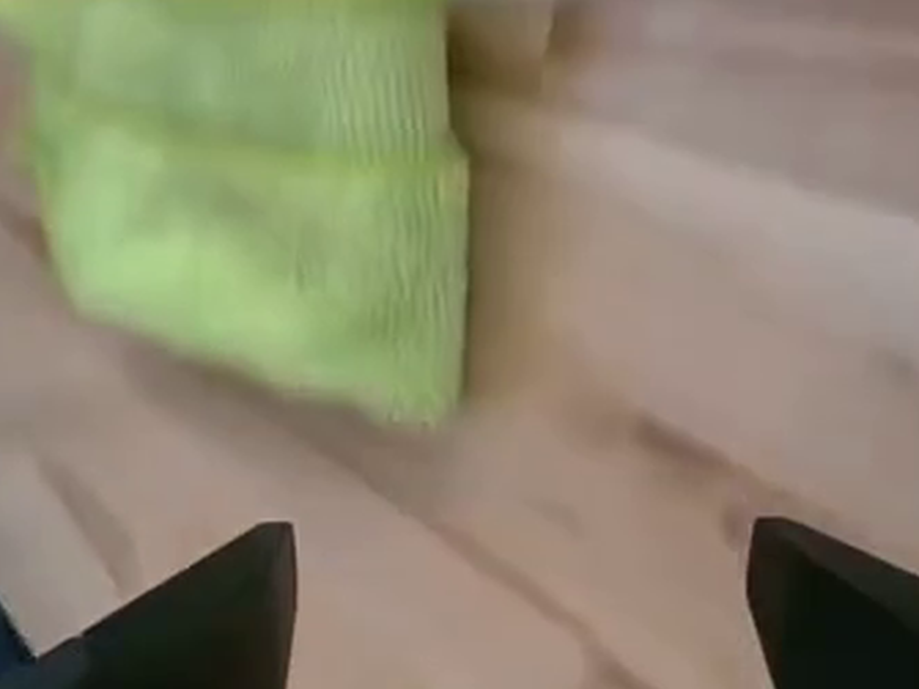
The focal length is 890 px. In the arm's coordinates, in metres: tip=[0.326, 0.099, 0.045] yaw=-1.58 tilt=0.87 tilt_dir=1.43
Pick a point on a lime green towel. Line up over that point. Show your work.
Lime green towel: at (245, 155)
Spot straight below the gripper: (752, 471)
Offset right in the picture ≈ -0.105 m
Offset up in the picture ≈ 0.049 m
Picture right, in the arm's axes = (cos(yaw), sin(yaw)) = (cos(-1.58), sin(-1.58)) = (-0.009, -1.000)
Picture up, in the arm's axes = (-sin(yaw), cos(yaw)) = (1.000, -0.009)
Move = offset right × picture right + offset up × picture up = -0.105 × (-0.009, -1.000) + 0.049 × (1.000, -0.009) = (0.050, 0.105) m
Goal = tip + move = (0.326, 0.099) + (0.050, 0.105) = (0.376, 0.204) m
Length of the move = √(0.050² + 0.105²) = 0.116 m
Lined up before the move (within 0.02 m)? 0.116 ≥ 0.02, so no
